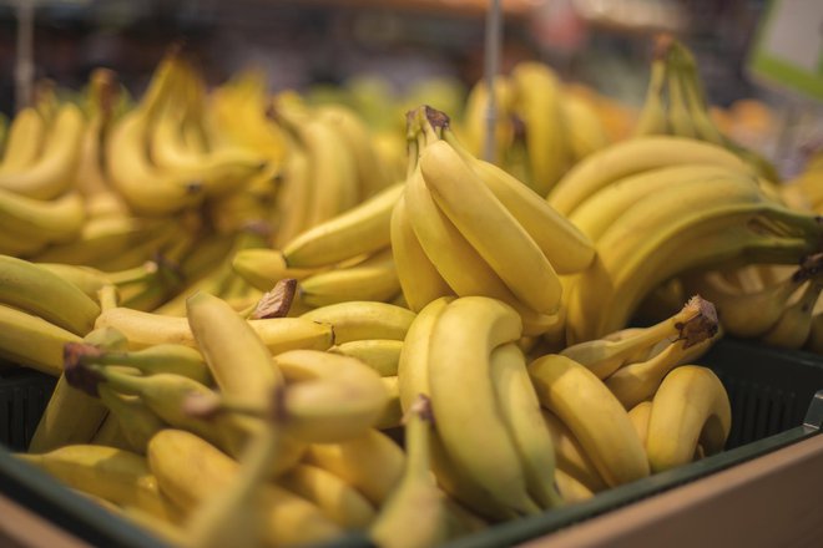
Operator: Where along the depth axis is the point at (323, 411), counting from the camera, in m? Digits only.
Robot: 0.798
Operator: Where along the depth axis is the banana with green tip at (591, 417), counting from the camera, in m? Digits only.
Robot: 0.972
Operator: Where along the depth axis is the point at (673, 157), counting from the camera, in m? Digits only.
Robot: 1.295
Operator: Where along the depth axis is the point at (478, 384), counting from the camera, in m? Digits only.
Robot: 0.908
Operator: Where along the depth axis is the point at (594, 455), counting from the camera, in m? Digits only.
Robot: 0.978
